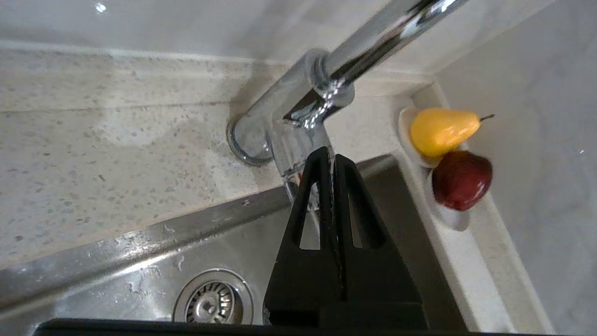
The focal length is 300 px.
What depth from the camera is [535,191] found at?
17.66 inches

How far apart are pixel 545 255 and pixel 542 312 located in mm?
93

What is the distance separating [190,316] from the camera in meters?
0.413

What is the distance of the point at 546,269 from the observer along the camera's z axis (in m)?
0.454

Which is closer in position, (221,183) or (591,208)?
(221,183)

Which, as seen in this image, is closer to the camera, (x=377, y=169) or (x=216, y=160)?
(x=216, y=160)

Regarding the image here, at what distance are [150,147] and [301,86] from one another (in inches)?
4.99

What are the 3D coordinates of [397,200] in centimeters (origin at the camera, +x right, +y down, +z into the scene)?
(15.6, 4.6, 48.1)

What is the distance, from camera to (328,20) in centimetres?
24.3

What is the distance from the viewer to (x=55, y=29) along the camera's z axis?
0.160m

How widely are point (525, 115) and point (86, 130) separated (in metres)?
0.538

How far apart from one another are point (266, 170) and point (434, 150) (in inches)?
11.65

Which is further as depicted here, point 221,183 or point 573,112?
point 573,112

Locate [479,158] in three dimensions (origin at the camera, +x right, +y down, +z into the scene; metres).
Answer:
(0.265, -0.020, 0.442)

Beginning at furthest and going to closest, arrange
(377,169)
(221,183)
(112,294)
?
1. (377,169)
2. (112,294)
3. (221,183)

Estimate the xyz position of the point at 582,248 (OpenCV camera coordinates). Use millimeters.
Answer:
(399, 109, 422)

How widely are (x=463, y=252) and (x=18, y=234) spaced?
20.54 inches

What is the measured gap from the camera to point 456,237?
0.473 m

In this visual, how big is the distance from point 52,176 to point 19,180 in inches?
0.62

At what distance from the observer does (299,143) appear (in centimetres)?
24.2

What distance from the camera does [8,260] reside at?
16.4 cm

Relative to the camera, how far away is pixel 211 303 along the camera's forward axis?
43.5cm

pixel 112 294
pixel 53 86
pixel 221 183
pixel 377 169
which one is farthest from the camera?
pixel 377 169
